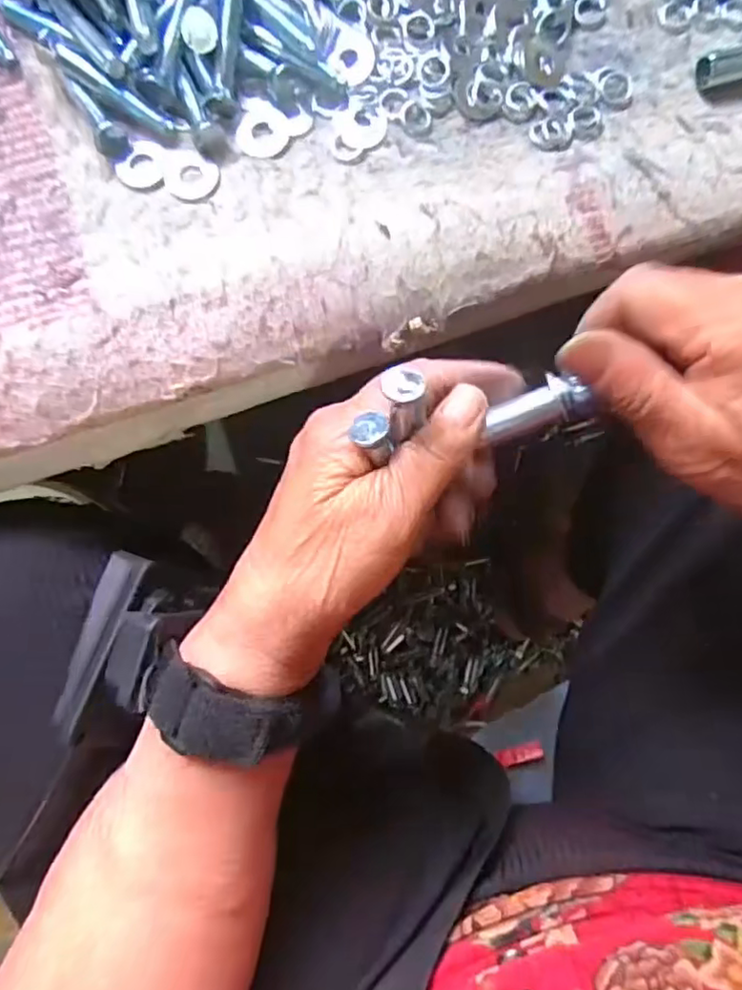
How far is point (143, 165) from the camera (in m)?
0.242
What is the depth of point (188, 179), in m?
0.244
